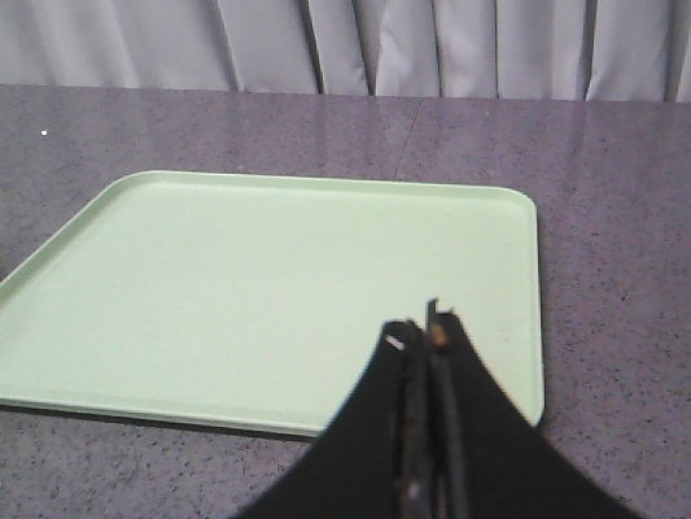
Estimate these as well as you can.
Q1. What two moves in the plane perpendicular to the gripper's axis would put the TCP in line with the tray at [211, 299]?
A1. Left: 14.4 cm, then down: 15.5 cm

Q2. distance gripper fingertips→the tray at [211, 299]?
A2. About 36.1 cm

